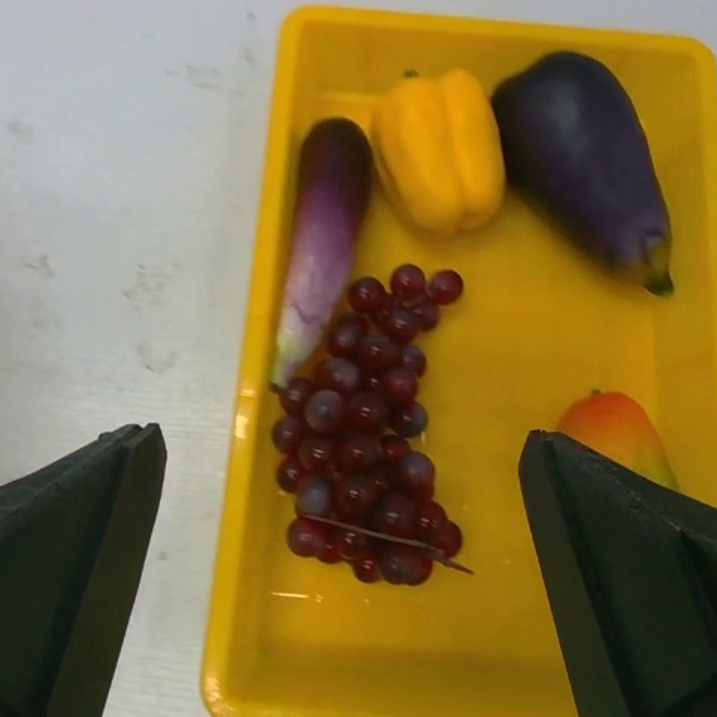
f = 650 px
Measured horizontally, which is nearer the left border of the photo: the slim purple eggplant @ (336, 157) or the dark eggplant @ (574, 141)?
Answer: the slim purple eggplant
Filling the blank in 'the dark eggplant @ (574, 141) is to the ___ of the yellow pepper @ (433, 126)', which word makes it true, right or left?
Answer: right
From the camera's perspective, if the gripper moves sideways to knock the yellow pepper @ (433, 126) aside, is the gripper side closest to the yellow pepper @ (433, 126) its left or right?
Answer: right
